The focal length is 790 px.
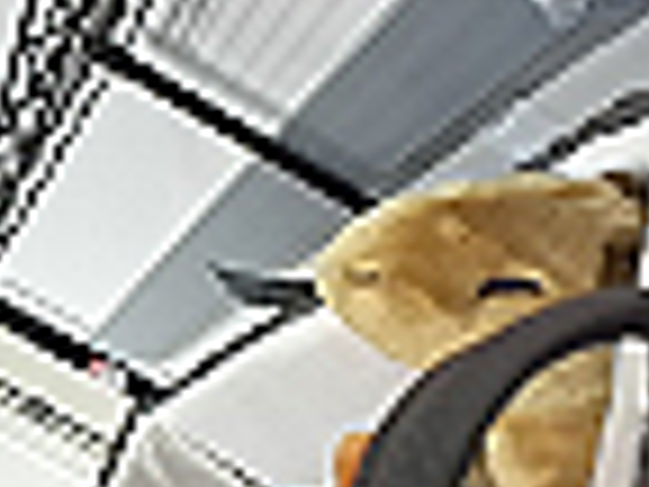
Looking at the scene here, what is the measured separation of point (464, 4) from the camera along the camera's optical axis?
68.5 centimetres

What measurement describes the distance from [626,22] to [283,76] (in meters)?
0.329

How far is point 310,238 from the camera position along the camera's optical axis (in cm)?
104.9

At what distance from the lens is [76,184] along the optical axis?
3.786ft

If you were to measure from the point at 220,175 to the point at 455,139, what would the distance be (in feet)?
1.041

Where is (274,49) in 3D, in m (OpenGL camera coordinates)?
(-0.054, 0.202, -0.829)

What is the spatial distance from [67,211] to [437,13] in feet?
2.418

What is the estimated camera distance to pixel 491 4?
2.222ft

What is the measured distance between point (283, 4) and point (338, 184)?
0.649 ft

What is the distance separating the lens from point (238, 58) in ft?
2.802

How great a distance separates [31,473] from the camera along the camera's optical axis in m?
2.788

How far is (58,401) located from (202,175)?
2.166 metres

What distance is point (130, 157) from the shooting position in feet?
3.442

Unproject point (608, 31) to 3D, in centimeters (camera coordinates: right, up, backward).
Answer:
(22.8, 17.3, -69.7)

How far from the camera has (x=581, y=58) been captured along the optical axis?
28.62 inches

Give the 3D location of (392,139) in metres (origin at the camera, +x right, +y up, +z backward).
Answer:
(0.066, 0.106, -0.834)

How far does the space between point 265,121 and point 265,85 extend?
54mm

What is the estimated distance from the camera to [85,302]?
145.9cm
